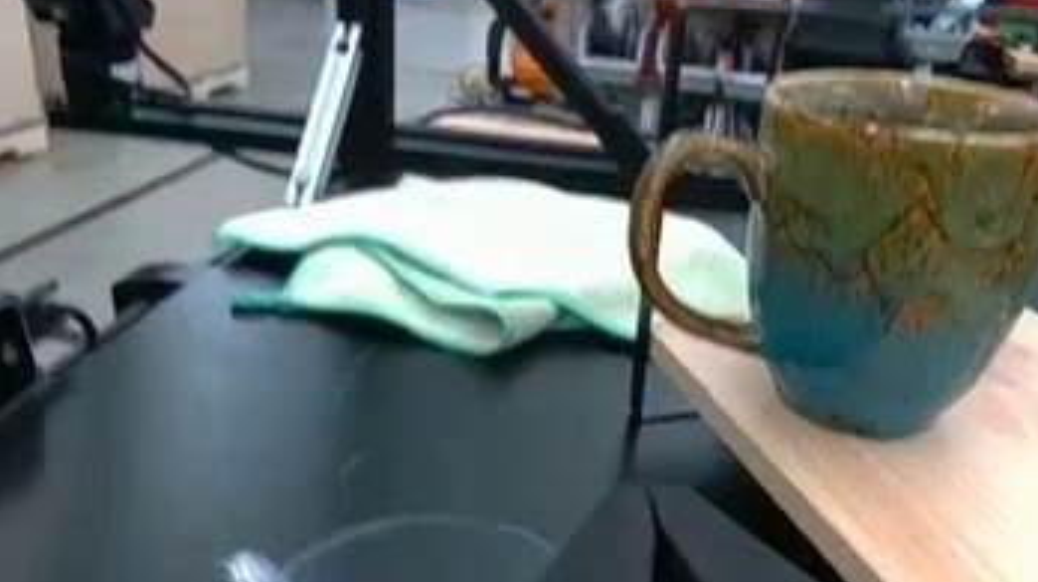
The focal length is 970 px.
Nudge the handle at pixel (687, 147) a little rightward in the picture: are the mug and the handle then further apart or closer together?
Closer together.
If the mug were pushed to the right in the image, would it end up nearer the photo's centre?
No.
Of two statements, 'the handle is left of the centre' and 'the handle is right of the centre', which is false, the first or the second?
The first.
